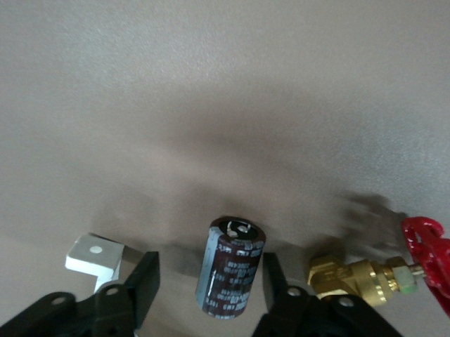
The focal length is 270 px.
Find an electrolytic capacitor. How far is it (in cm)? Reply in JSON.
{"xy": [235, 245], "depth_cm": 13.2}
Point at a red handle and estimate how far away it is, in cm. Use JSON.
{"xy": [427, 245], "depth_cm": 12.1}
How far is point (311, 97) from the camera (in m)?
0.140
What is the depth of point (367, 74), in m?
0.136
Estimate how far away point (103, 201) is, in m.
0.158
